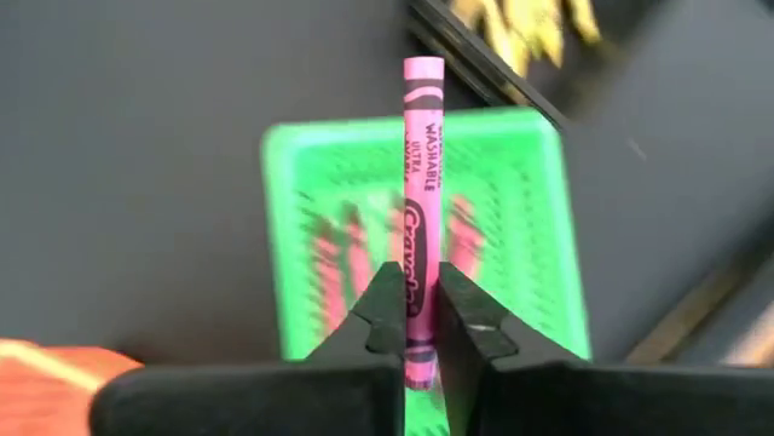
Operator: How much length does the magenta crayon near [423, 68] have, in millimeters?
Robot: 79 mm
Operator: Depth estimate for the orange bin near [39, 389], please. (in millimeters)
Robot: 146 mm
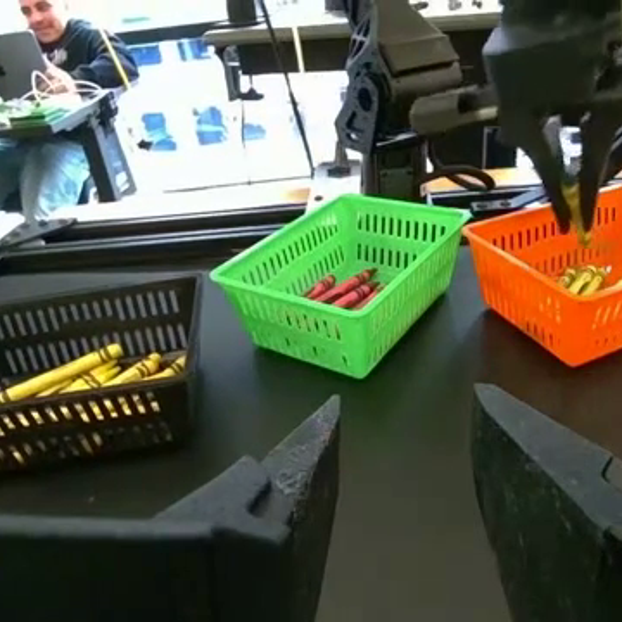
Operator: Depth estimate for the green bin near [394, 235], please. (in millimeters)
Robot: 425 mm
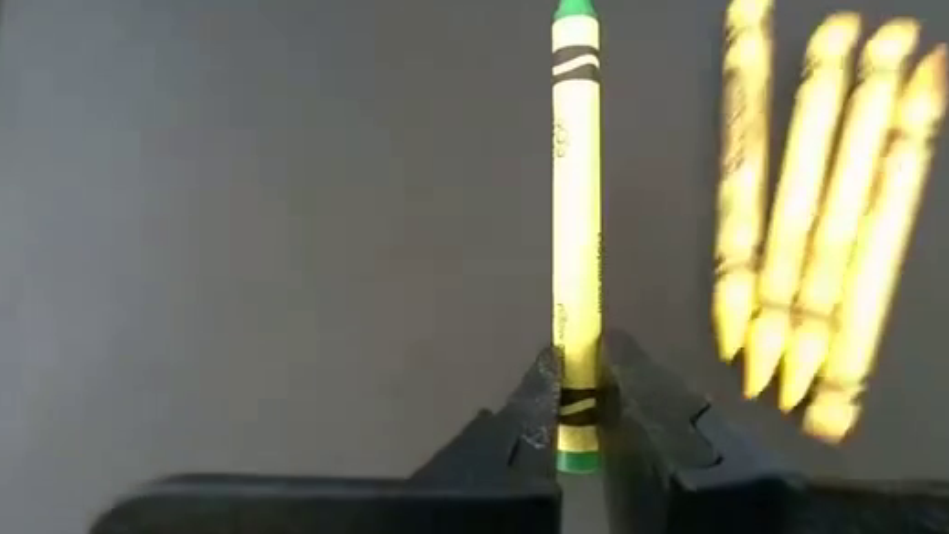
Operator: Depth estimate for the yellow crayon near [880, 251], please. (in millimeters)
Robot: 135 mm
